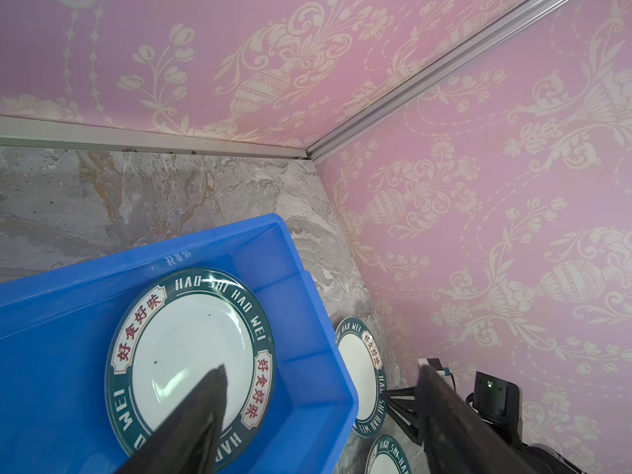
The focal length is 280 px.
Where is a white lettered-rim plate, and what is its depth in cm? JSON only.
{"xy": [194, 325], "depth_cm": 29.2}
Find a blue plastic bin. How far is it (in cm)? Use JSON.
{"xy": [22, 335], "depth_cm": 19.8}
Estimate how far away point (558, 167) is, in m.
0.532
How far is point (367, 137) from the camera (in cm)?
68.8
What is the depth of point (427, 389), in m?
0.086
